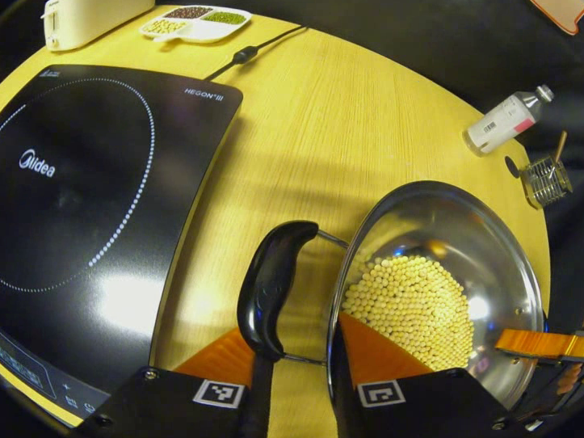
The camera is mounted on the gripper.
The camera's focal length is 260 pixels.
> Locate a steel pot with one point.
(444, 236)
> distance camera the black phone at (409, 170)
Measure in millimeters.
I can't find the black phone in this picture.
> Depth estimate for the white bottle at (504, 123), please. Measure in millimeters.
The camera is 268 mm from the white bottle at (504, 123).
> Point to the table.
(319, 132)
